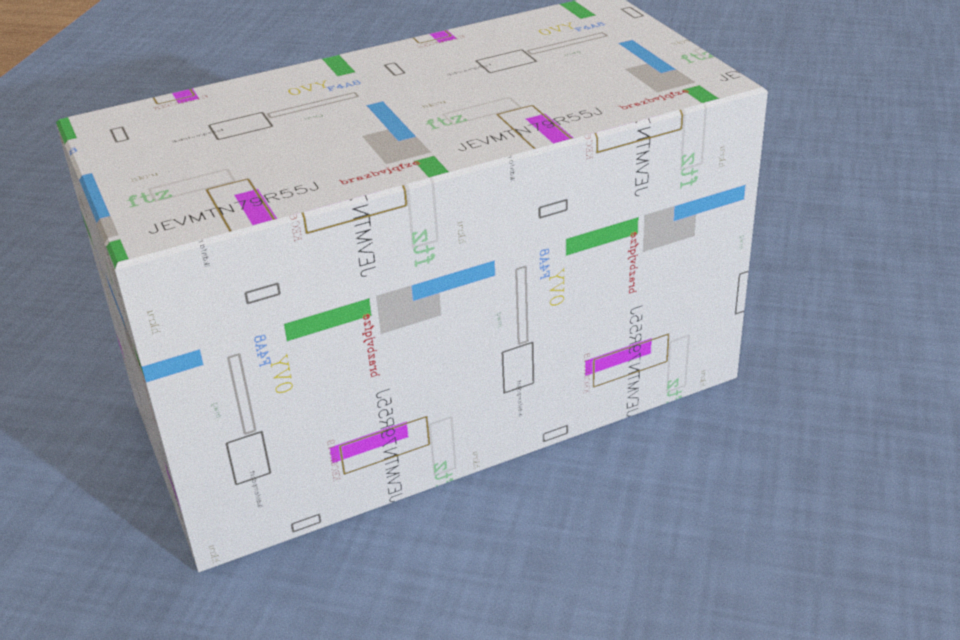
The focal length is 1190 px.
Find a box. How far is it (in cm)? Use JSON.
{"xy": [418, 258], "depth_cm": 22.9}
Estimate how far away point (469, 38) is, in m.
0.27
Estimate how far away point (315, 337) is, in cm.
22.8
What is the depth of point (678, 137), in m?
0.24
